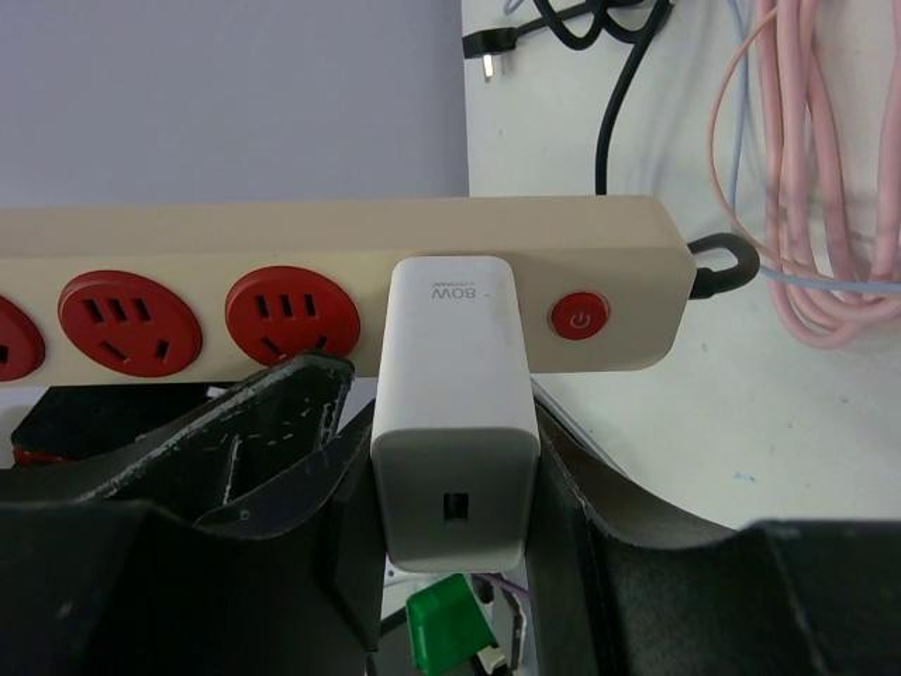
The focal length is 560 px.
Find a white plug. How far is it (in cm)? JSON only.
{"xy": [455, 426], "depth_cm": 10.2}
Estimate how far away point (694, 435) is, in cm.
35.7
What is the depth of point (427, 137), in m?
0.601
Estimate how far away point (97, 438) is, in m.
0.185
